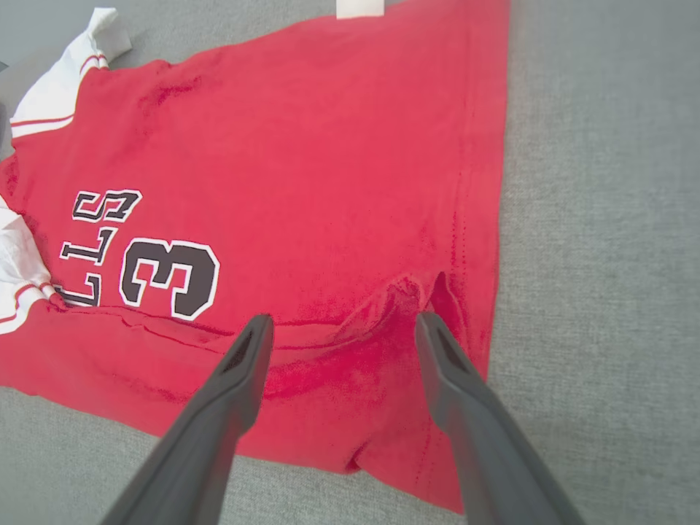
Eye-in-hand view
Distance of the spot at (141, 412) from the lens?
~181 millimetres.
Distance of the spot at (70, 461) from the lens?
~220 millimetres.
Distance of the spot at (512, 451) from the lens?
~62 millimetres.
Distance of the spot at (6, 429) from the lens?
~255 millimetres.
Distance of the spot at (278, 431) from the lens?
~155 millimetres.
